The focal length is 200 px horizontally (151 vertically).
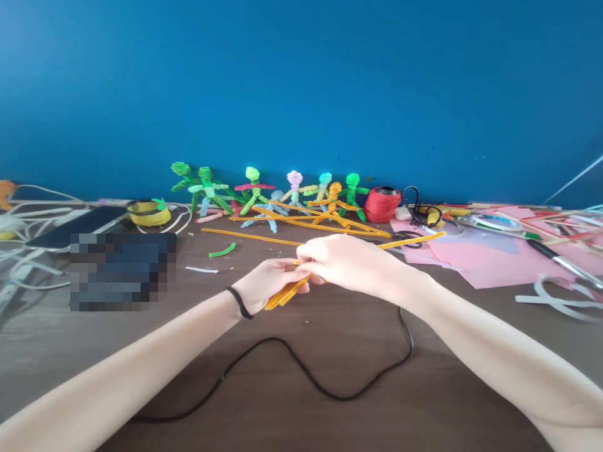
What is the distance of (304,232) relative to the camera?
0.41 m

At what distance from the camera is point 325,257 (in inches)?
7.04

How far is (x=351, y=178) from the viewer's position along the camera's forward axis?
0.41 meters

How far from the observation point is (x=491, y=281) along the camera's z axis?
30.6 centimetres

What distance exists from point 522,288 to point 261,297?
406 mm

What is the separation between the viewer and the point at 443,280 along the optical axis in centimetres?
31.1

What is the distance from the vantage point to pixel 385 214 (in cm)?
42.6

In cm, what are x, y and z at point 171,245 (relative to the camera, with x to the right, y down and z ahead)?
(-23.0, 4.7, 36.9)

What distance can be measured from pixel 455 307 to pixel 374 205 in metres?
0.30

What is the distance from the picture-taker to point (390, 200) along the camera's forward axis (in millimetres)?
395

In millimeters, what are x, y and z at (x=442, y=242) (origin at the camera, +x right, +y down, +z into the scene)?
(281, 44, 383)

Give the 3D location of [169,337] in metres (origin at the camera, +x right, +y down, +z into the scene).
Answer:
(-0.116, 0.130, 0.181)

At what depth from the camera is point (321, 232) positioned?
0.41 meters

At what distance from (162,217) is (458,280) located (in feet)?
1.80

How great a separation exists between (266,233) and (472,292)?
0.37 meters

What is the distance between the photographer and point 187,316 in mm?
192
